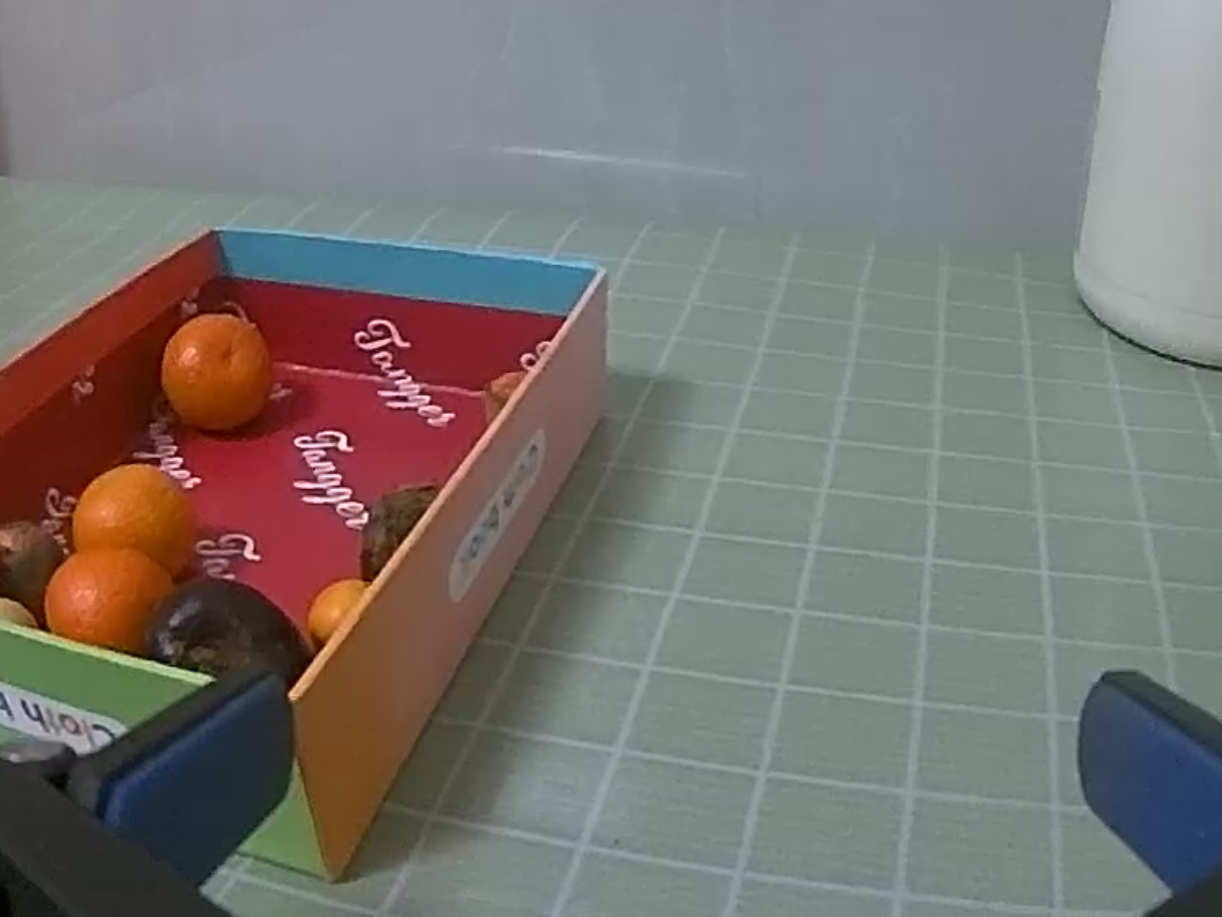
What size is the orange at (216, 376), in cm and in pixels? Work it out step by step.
True span ~ 4.0 cm
Edges: (216, 314), (216, 430)
Span in pixels = 430 - 314 = 116 px
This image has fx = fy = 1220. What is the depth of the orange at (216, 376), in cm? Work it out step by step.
Distance from the camera = focal length * true span / span in pixels = 1220 * 4.0 / 116 = 42.1 cm
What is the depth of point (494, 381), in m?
0.406
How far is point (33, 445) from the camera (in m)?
0.345
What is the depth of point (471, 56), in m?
0.624
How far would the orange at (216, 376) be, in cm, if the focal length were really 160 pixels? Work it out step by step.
Distance from the camera = focal length * true span / span in pixels = 160 * 4.0 / 116 = 5.5 cm
